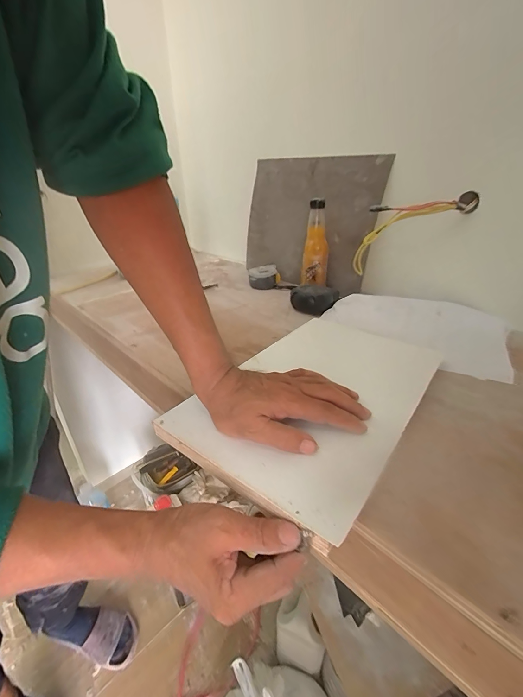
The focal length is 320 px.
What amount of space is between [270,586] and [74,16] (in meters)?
0.404

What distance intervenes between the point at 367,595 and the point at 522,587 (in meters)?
0.124

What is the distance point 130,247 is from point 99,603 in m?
1.006

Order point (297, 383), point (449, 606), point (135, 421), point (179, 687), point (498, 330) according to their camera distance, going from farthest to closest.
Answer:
point (135, 421) → point (179, 687) → point (498, 330) → point (297, 383) → point (449, 606)

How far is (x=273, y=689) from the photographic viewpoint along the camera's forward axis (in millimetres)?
637

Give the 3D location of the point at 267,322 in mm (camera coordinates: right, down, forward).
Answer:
(11, -48, 598)

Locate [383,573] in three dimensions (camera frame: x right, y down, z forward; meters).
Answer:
(0.100, 0.184, 0.262)

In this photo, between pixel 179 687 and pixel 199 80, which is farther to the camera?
pixel 199 80

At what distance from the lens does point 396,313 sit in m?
0.592

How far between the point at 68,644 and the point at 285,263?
1.046m

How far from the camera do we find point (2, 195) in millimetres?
211

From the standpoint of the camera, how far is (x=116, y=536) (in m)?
0.239

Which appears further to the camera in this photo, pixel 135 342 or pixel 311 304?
pixel 311 304

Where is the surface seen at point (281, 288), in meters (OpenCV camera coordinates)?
(0.047, -0.138, 0.738)

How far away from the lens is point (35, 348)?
281 millimetres

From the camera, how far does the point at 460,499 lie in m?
0.278

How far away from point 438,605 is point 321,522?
10.0 centimetres

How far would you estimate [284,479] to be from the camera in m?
0.275

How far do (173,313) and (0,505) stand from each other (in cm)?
19.4

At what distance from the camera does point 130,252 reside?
0.283 meters

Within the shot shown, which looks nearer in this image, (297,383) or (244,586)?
(244,586)

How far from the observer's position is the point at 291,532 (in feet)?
0.793

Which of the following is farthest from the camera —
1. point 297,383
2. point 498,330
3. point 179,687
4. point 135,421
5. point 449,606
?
point 135,421
